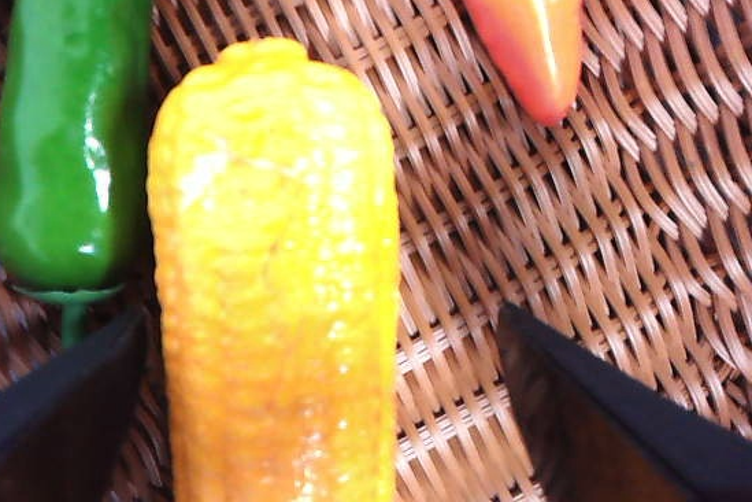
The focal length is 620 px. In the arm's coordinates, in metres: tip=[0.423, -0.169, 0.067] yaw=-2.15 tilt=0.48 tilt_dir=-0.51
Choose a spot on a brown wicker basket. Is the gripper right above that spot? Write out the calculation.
Brown wicker basket: pixel (607, 221)
Spot straight below the gripper: (329, 323)
Offset right in the picture ≈ 0.068 m
Offset up in the picture ≈ 0.020 m
Picture right, in the arm's axes = (cos(yaw), sin(yaw)) = (cos(-2.15), sin(-2.15)) = (-0.547, -0.837)
Picture up, in the arm's axes = (-sin(yaw), cos(yaw)) = (0.837, -0.547)
Move = offset right × picture right + offset up × picture up = 0.068 × (-0.547, -0.837) + 0.020 × (0.837, -0.547) = (-0.020, -0.068) m
Target = tip + move = (0.423, -0.169) + (-0.020, -0.068) = (0.403, -0.237) m
Length of the move = √((-0.020)² + (-0.068)²) = 0.071 m
Lined up (within 0.02 m)? 0.071 ≥ 0.02, so no
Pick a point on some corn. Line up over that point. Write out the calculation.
Corn: pixel (273, 187)
Spot straight below the gripper: (329, 323)
Offset right in the picture ≈ -0.009 m
Offset up in the picture ≈ 0.024 m
Picture right, in the arm's axes = (cos(yaw), sin(yaw)) = (cos(-2.15), sin(-2.15)) = (-0.547, -0.837)
Picture up, in the arm's axes = (-sin(yaw), cos(yaw)) = (0.837, -0.547)
Move = offset right × picture right + offset up × picture up = -0.009 × (-0.547, -0.837) + 0.024 × (0.837, -0.547) = (0.025, -0.006) m
Target = tip + move = (0.423, -0.169) + (0.025, -0.006) = (0.448, -0.175) m
Length of the move = √(0.025² + (-0.006)²) = 0.026 m
Lined up before moving (within 0.02 m)? 0.026 ≥ 0.02, so no
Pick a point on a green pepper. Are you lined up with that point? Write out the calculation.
Green pepper: pixel (69, 194)
Spot straight below the gripper: (329, 323)
Offset right in the picture ≈ -0.051 m
Offset up in the picture ≈ 0.025 m
Picture right, in the arm's axes = (cos(yaw), sin(yaw)) = (cos(-2.15), sin(-2.15)) = (-0.547, -0.837)
Picture up, in the arm's axes = (-sin(yaw), cos(yaw)) = (0.837, -0.547)
Move = offset right × picture right + offset up × picture up = -0.051 × (-0.547, -0.837) + 0.025 × (0.837, -0.547) = (0.049, 0.029) m
Target = tip + move = (0.423, -0.169) + (0.049, 0.029) = (0.472, -0.140) m
Length of the move = √(0.049² + 0.029²) = 0.057 m
Lined up (within 0.02 m)? 0.057 ≥ 0.02, so no
